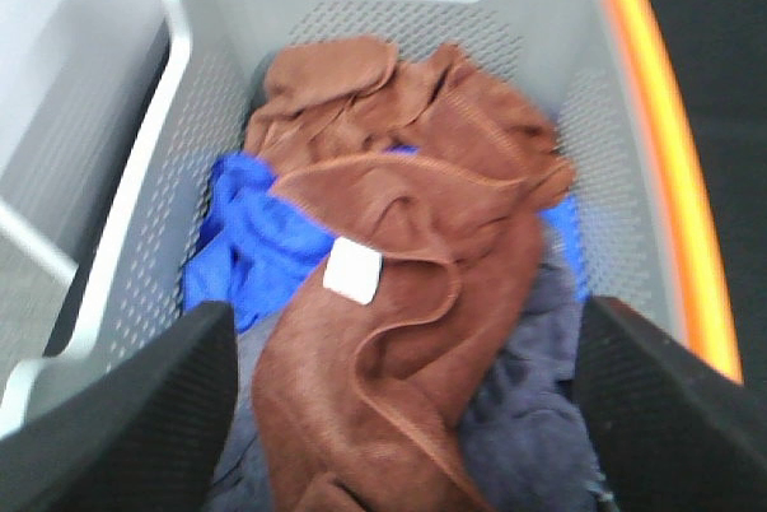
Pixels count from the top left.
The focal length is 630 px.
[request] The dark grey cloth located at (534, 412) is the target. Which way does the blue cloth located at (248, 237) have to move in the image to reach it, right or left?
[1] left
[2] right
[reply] 2
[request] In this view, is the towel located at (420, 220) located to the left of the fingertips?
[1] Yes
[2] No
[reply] 2
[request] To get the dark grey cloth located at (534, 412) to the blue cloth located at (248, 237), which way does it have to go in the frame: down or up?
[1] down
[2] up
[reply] 2
